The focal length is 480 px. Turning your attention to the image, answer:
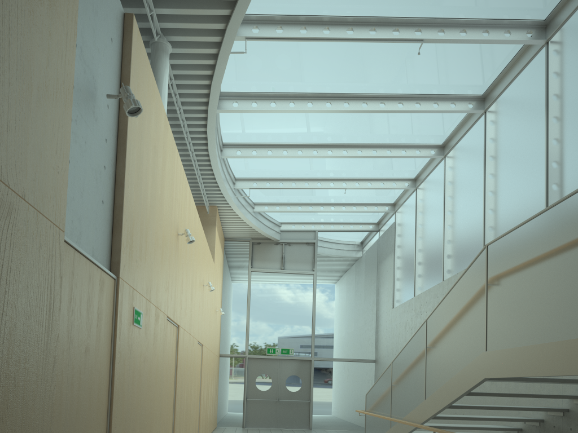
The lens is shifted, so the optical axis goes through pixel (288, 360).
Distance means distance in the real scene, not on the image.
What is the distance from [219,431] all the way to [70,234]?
10579 millimetres

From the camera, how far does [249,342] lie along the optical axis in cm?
1436

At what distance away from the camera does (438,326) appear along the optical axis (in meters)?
5.60

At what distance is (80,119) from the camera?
2.89 meters

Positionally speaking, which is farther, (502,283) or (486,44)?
(486,44)

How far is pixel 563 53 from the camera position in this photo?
5983mm

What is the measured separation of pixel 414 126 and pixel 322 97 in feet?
6.79

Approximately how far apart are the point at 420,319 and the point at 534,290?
7.10 metres

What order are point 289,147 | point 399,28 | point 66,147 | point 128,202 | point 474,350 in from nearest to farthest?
point 66,147
point 128,202
point 474,350
point 399,28
point 289,147

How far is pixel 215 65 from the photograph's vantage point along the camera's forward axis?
6.25 metres

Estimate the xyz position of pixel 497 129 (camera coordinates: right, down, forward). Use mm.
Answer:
(3302, -3645, 7593)

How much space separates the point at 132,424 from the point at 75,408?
1.28 meters

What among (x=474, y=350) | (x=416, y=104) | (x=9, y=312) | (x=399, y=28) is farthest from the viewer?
(x=416, y=104)

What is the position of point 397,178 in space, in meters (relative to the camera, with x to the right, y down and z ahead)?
(2.57, -4.29, 11.32)

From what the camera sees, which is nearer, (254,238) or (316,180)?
(316,180)

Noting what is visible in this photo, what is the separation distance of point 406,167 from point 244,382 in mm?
7282

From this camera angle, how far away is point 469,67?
23.6 feet

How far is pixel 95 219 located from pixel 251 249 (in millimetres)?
11501

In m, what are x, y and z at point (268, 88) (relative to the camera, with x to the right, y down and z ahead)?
(-0.31, -4.27, 7.53)

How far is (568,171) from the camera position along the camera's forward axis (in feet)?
19.1

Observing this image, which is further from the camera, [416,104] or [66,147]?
[416,104]

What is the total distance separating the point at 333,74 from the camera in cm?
723

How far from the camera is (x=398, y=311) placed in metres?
12.4
